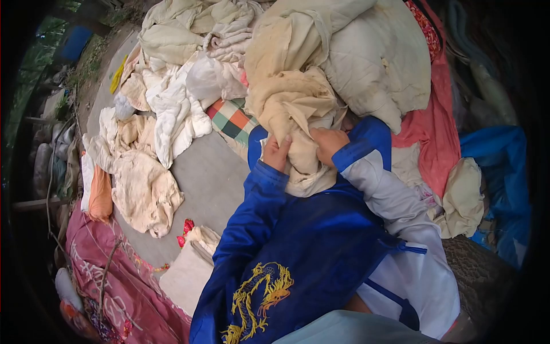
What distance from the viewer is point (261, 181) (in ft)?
1.491

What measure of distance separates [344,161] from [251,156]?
1.160ft

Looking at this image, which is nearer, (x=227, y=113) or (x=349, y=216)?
(x=349, y=216)

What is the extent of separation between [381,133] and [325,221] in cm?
40.0

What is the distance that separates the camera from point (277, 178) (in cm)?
45.5

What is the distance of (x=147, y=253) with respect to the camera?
1.449 meters

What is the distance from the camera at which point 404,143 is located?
79.3 cm

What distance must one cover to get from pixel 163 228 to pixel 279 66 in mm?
1556

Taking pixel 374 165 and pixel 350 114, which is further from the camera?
pixel 350 114

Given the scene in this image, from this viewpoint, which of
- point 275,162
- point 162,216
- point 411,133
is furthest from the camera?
point 162,216

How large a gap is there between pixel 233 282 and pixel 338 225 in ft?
0.783

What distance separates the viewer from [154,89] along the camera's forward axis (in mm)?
1146

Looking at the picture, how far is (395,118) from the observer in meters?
0.493

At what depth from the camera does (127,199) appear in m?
1.248

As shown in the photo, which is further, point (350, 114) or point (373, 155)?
point (350, 114)

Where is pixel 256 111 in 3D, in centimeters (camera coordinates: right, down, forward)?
(-4.3, -14.7, 48.2)

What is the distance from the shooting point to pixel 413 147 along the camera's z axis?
80.7 cm

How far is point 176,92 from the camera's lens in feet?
3.186

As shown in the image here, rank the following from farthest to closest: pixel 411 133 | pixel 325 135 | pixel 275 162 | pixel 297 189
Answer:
1. pixel 411 133
2. pixel 297 189
3. pixel 275 162
4. pixel 325 135

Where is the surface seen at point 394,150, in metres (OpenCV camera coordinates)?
(0.720, -0.076, 0.841)

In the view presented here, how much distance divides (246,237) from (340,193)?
0.324 metres

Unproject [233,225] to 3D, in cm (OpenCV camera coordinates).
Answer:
(-10.1, 16.5, 43.6)

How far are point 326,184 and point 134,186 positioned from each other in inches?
63.73
